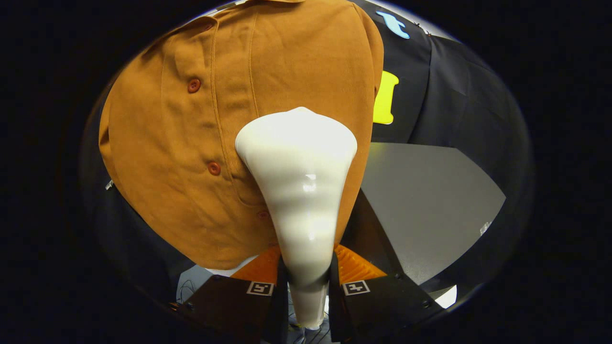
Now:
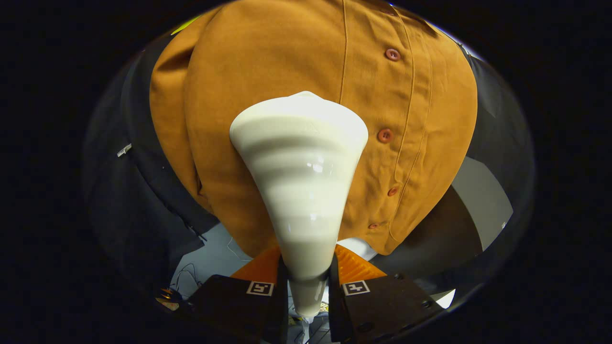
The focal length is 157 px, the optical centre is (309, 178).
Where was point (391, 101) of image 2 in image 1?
[201, 139]
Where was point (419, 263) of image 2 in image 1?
hidden
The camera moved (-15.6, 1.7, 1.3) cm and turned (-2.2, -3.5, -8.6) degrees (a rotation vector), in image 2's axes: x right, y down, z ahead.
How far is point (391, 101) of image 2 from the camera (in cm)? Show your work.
Match in image 1: (201, 139)
Lens distortion: too large to triangulate
Depth: about 10.6 cm
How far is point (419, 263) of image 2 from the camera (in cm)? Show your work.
Match in image 1: hidden, so can't triangulate
Depth: about 21.6 cm
